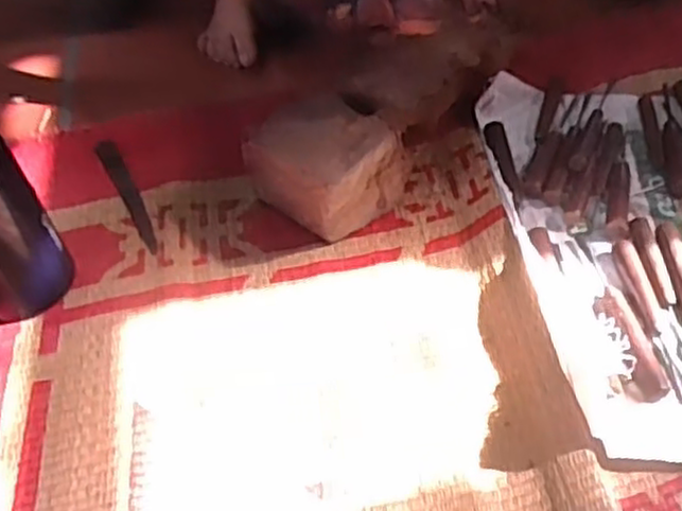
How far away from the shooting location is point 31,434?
0.664m

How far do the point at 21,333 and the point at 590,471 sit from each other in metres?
0.525

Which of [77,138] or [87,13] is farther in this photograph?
[87,13]

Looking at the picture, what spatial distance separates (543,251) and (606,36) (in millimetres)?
399

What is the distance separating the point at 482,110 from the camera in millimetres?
839

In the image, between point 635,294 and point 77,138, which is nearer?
point 635,294

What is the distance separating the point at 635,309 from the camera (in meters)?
0.665

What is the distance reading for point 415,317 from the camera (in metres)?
0.703

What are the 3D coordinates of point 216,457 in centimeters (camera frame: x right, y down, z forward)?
(-10.1, 16.9, 63.1)

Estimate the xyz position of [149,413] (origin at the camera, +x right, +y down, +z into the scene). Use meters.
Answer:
(-0.164, 0.139, 0.669)

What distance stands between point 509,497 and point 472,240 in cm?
26.5

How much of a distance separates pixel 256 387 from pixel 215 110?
0.384m

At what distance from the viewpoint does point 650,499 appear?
56.5 cm

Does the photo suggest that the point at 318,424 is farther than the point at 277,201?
No

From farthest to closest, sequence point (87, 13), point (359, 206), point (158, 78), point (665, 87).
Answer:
point (87, 13)
point (158, 78)
point (665, 87)
point (359, 206)

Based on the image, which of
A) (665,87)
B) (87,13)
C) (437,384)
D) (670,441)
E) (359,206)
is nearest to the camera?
(670,441)

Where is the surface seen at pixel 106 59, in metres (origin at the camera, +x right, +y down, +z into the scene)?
(-0.287, -0.241, 0.994)

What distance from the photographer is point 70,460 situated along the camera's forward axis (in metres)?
0.643

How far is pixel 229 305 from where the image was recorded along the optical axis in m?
0.738

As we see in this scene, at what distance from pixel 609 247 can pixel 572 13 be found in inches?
17.04

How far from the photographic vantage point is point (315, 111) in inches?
29.46

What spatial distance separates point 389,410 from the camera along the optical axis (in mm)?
648

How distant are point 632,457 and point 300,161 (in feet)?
1.301
